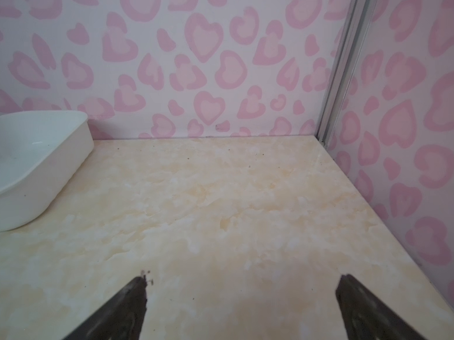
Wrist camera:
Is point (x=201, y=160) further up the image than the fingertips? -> Yes.
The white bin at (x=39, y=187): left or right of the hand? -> Left.
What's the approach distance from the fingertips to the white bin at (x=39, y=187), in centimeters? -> 17.3 centimeters.
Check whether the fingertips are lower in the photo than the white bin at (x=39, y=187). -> Yes.
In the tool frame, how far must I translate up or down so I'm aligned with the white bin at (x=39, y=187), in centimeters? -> 4.5 centimeters down.
